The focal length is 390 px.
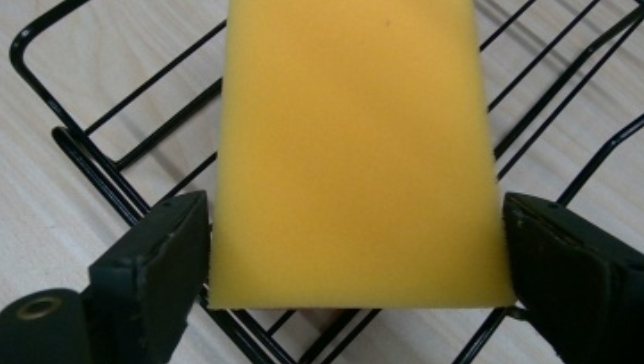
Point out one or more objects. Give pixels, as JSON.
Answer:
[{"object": "yellow sponge", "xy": [352, 136]}, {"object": "wire basket", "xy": [75, 145]}]

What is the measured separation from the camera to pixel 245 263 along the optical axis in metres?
0.079

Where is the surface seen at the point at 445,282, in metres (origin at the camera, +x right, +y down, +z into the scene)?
(0.025, 0.021, 0.079)

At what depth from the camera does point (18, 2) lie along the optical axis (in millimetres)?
176

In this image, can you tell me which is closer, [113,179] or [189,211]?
[189,211]

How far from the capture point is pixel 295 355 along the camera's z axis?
0.142 meters

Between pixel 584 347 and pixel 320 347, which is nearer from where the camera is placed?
pixel 584 347

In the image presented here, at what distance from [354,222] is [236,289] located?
0.091ft

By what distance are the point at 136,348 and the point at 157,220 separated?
0.080 feet

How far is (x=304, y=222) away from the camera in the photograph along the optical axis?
80 mm

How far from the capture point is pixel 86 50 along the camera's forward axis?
0.561 feet

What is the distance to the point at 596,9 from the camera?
0.195 m

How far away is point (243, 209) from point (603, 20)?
21.1 centimetres

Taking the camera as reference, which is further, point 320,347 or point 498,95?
point 498,95

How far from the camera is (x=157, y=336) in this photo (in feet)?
0.218

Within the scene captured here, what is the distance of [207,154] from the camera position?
0.162 m

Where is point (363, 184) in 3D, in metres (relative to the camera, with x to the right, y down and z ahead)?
(0.009, 0.001, 0.082)

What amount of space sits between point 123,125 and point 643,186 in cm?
22.7
